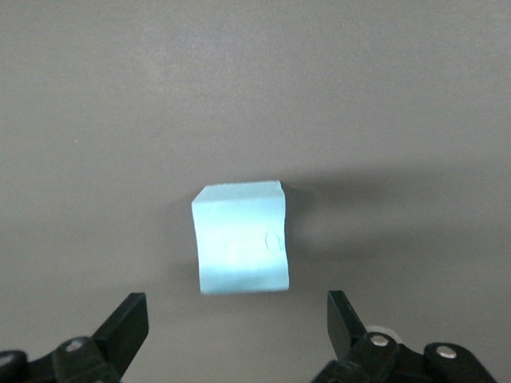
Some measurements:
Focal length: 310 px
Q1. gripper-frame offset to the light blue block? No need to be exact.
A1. 0 centimeters to the left, 5 centimeters up and 3 centimeters forward

